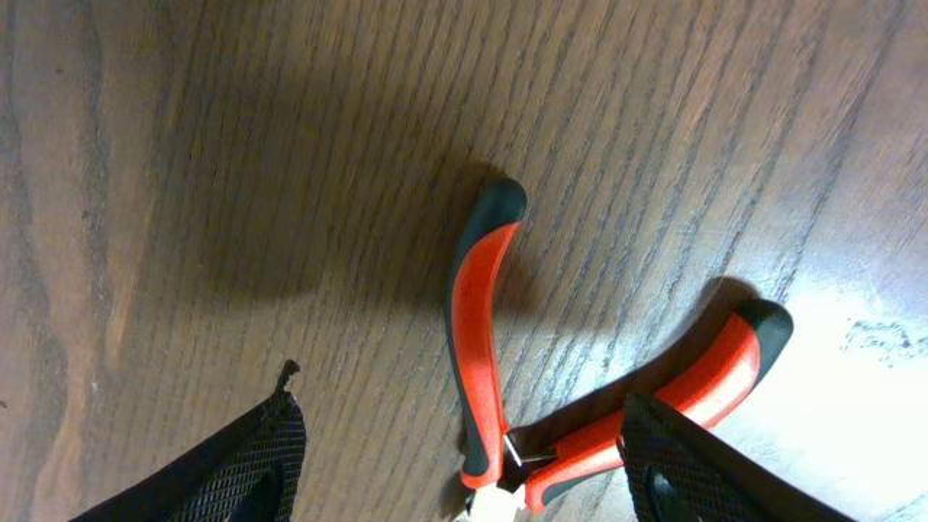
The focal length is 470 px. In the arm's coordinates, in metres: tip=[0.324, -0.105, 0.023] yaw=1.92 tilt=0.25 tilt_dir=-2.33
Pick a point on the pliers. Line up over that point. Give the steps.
Pliers: at (711, 389)
Where the gripper would land: (471, 376)
Error right in the image ≈ 0.059 m
Error up in the image ≈ 0.000 m
Image right, in the arm's axes = (cos(yaw), sin(yaw)) = (cos(1.92), sin(1.92)) = (-0.342, 0.940)
Image up, in the arm's axes = (-sin(yaw), cos(yaw)) = (-0.940, -0.342)
Move = error right × image right + error up × image up = 0.059 × (-0.342, 0.940) + 0.000 × (-0.940, -0.342) = (-0.020, 0.055) m
Goal = tip + move = (0.324, -0.105) + (-0.020, 0.055) = (0.304, -0.050) m
Length of the move = √((-0.020)² + 0.055²) = 0.059 m
Lined up before the move (within 0.02 m)? 0.059 ≥ 0.02, so no
